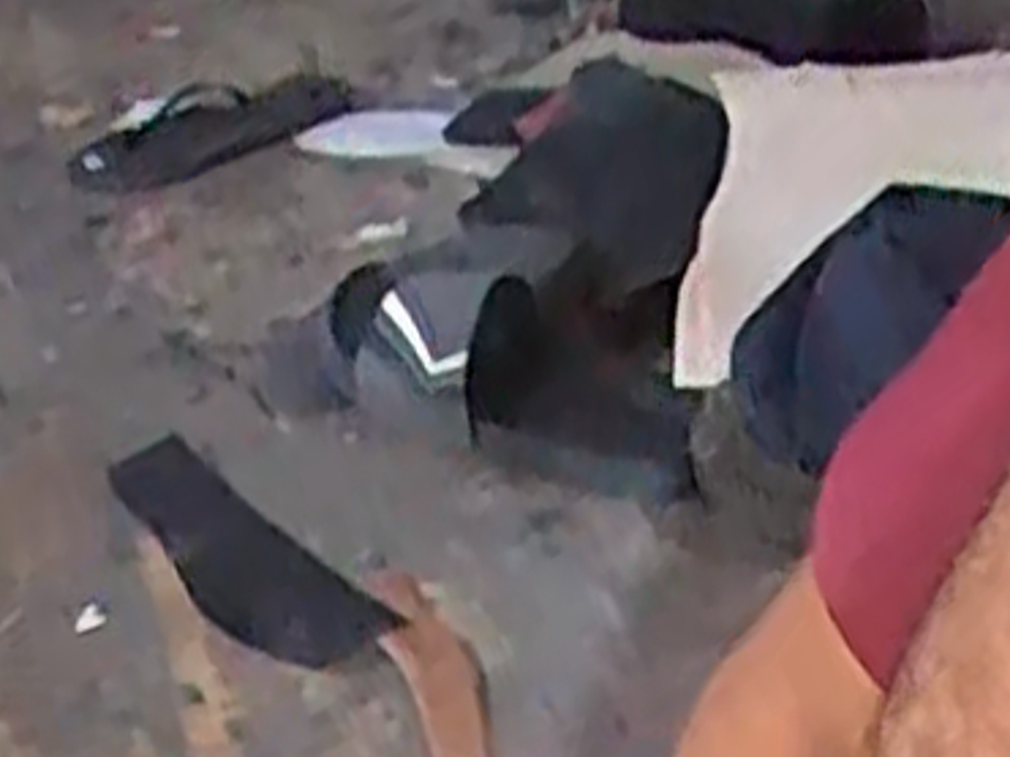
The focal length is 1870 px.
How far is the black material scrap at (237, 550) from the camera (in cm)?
108.5
